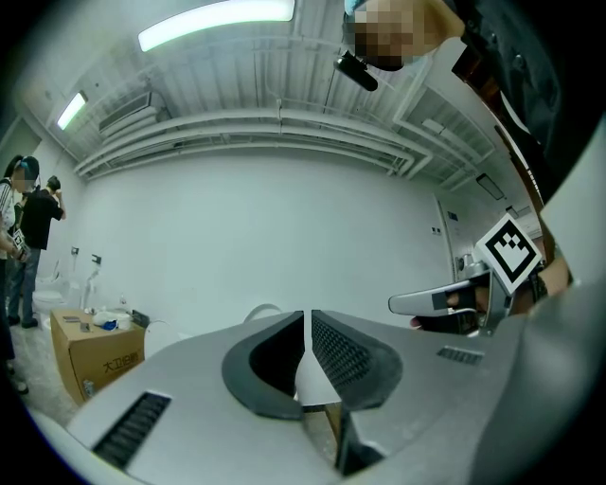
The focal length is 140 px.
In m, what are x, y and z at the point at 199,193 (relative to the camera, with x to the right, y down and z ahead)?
(-1.099, -0.508, 1.260)

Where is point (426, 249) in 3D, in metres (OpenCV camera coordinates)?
(1.416, 0.086, 1.365)

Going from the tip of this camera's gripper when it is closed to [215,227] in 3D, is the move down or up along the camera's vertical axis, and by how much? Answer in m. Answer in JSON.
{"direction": "up", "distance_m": 0.185}

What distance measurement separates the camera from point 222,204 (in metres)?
1.251

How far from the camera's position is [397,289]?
1196 mm

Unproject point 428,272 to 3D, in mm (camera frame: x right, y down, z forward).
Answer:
(1385, 338, 1288)

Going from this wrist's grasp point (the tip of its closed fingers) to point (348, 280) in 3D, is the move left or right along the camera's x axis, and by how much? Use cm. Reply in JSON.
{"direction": "right", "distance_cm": 37.3}

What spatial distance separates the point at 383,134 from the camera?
44.53 inches

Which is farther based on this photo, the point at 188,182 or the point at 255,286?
the point at 188,182

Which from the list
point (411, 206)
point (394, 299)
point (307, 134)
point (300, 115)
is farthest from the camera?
point (411, 206)

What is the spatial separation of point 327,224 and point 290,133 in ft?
3.294

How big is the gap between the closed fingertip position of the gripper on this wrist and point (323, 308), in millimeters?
1099

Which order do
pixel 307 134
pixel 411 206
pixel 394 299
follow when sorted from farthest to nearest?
pixel 411 206
pixel 307 134
pixel 394 299

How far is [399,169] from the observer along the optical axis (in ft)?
5.029

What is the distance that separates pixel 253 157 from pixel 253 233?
929 mm

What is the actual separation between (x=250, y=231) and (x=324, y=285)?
0.780m

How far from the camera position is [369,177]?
1.539 m

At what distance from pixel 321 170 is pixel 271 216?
0.779 m

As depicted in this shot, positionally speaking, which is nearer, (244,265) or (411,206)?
(244,265)

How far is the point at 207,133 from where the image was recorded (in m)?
1.117

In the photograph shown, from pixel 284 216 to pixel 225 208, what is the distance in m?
0.571

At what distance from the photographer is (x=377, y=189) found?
4.915 feet

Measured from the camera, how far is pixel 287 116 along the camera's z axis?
40.70 inches

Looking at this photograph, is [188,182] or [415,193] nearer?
[188,182]

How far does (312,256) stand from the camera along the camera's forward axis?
1.199m

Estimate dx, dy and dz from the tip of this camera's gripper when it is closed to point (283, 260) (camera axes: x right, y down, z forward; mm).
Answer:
(-179, 102, 1052)

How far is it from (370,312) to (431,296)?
1.220 metres
